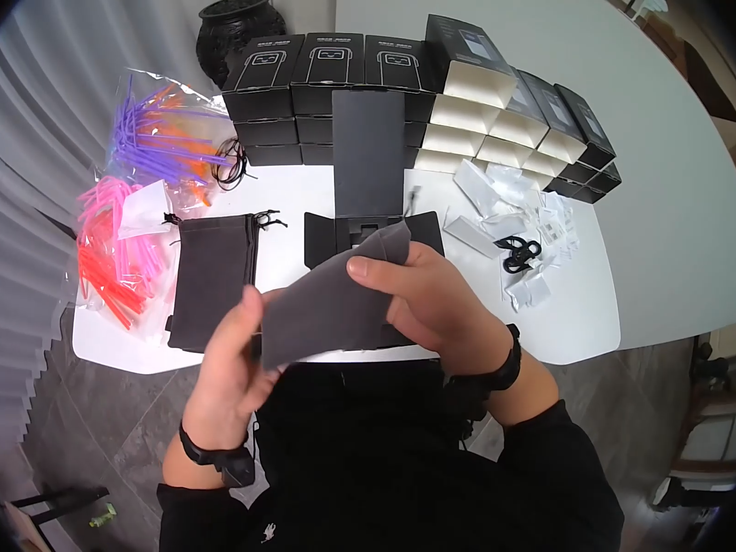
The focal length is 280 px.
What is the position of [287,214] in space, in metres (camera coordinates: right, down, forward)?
(-0.131, -0.101, 0.445)

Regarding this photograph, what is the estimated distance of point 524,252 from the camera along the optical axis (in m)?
0.451

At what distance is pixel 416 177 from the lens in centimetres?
48.3

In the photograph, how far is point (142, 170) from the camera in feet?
1.202

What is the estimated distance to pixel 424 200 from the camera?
0.473m

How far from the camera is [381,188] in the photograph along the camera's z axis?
378 millimetres

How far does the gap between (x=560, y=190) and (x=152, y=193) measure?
814mm

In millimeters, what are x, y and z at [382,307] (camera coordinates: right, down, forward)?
(13, 28, 255)

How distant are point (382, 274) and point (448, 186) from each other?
13.98 inches

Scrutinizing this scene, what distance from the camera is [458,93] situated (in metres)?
0.324

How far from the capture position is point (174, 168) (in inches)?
14.74

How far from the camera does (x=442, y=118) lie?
385 millimetres

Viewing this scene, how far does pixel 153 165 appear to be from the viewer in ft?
1.200

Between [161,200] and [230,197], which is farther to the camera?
[230,197]

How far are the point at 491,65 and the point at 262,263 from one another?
1.463 feet

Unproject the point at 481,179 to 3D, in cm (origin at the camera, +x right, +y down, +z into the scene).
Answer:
(19.4, -16.2, 43.2)

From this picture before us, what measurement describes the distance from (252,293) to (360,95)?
292 mm

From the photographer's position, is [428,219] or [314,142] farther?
[314,142]

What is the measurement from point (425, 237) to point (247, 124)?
31.6cm

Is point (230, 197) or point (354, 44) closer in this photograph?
point (354, 44)

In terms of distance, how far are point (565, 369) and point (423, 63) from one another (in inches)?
58.55
